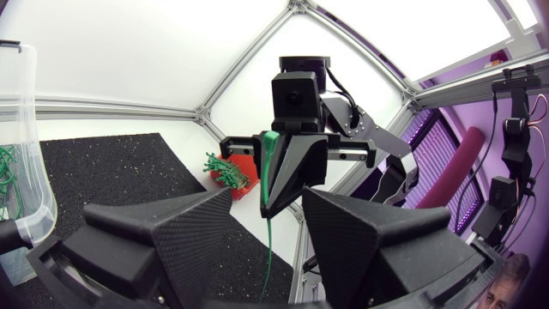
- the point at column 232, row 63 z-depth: 33.7 inches.
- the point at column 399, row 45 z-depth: 21.6 inches.
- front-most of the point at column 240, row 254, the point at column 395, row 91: The point at column 240, row 254.
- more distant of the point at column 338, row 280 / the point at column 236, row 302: The point at column 236, row 302.
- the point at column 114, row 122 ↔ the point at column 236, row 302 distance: 21.4 inches.
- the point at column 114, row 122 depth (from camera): 16.9 inches.
